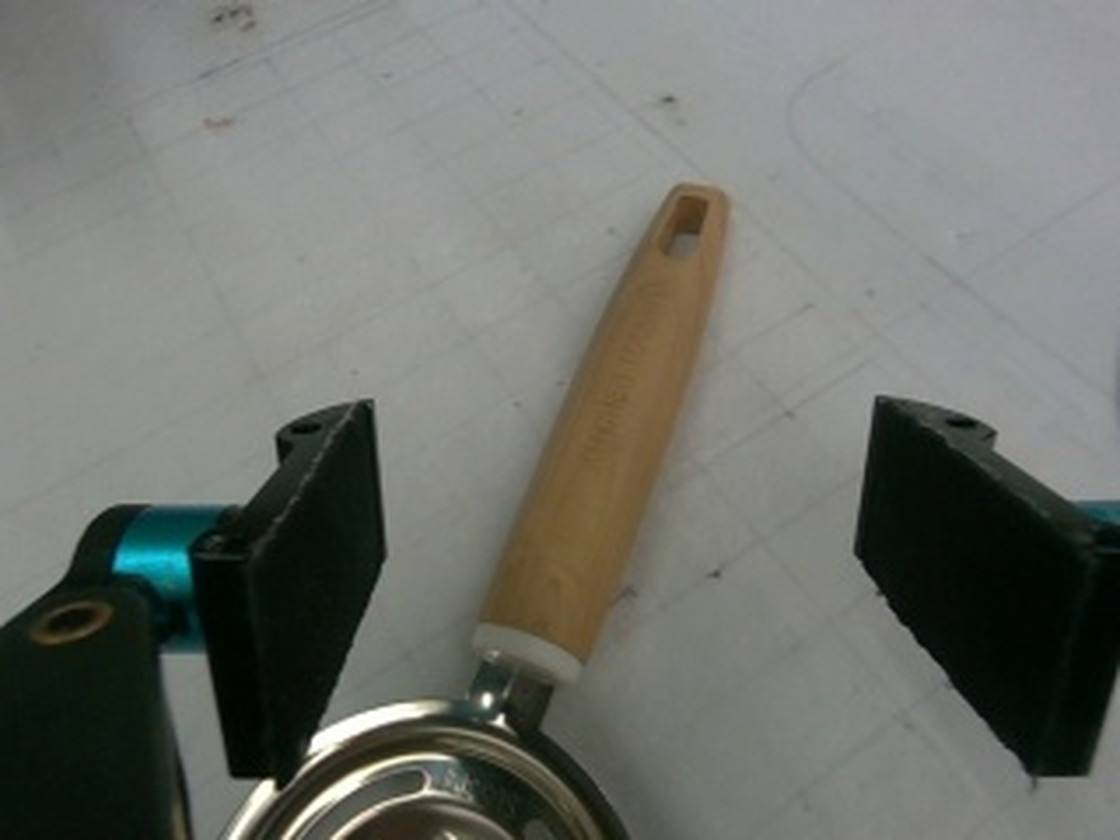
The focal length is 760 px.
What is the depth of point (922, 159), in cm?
19.6
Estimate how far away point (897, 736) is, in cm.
12.9
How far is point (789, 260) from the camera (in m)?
0.184
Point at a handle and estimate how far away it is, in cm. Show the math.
Location: (575, 526)
Edge pixels: (563, 409), (665, 446)
Size in pixels = sqrt((665 - 563)^2 + (446 - 409)^2) = 109 px
Physical size ≈ 2.1 cm
Depth = focal length * physical size / size in pixels = 760 * 2.1 / 109 = 14.6 cm
